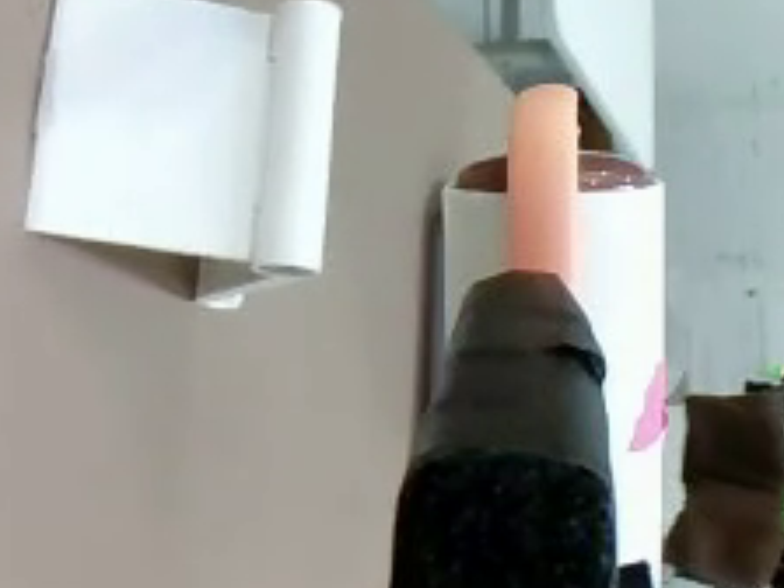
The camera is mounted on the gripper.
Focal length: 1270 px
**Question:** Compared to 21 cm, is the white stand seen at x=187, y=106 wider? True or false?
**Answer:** false

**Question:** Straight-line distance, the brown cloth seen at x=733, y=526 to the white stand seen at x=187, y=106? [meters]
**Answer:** 0.593 m or so.

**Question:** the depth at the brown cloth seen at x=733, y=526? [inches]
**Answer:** 35.6 in.

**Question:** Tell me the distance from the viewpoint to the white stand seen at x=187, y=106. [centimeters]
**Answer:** That's 47.3 cm.

